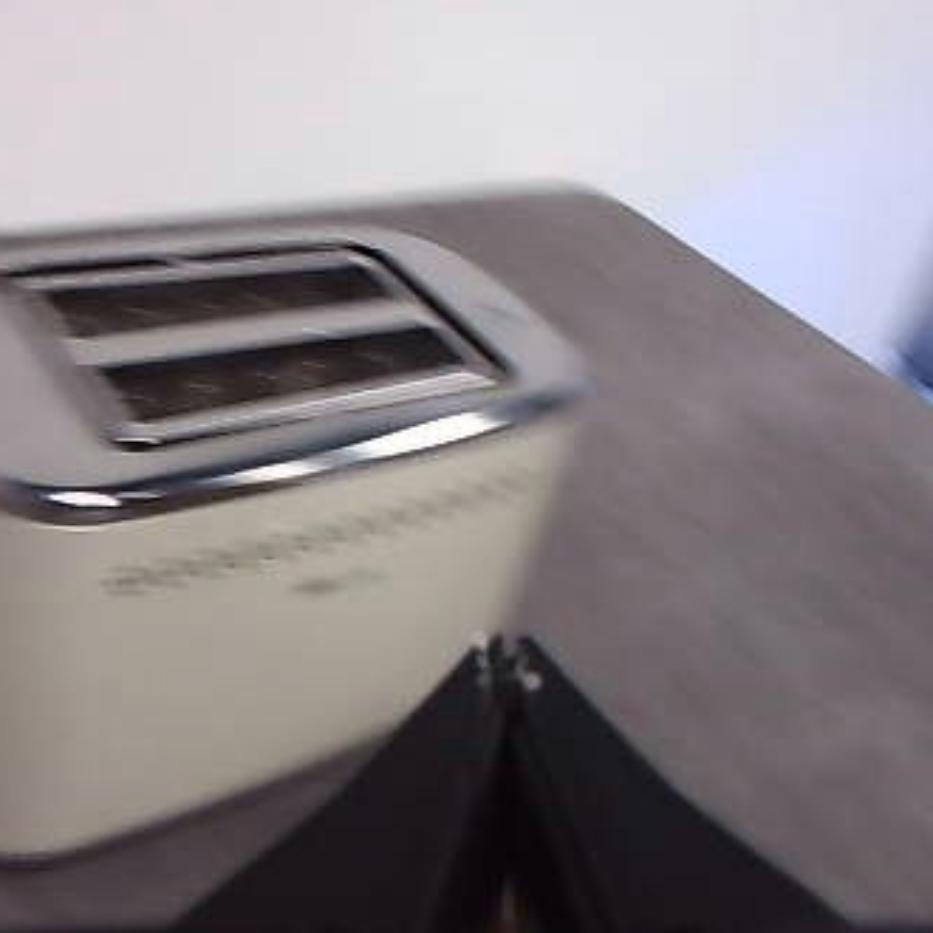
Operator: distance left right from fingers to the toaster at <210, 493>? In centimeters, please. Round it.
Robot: left by 9
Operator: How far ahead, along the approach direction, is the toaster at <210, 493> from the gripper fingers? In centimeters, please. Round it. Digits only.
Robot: 25
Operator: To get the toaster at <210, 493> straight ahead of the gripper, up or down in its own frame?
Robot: down
